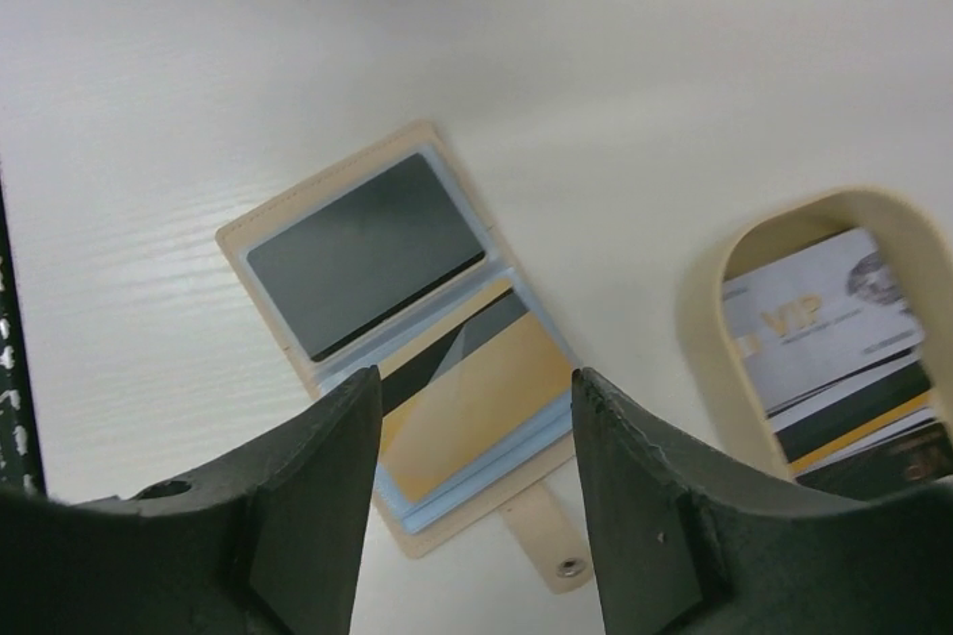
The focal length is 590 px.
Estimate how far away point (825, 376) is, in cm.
23.8
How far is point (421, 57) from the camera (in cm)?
26.7
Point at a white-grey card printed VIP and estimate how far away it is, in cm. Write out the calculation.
Pixel: (819, 318)
Edges: (791, 256), (845, 375)
Span in the image = √((845 - 791)² + (375 - 256)²) = 131 px
Actual span ≈ 5.4 cm
Depth = focal length · actual span / span in the image = 590 · 5.4 / 131 = 24.3 cm
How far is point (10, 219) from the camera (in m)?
0.243
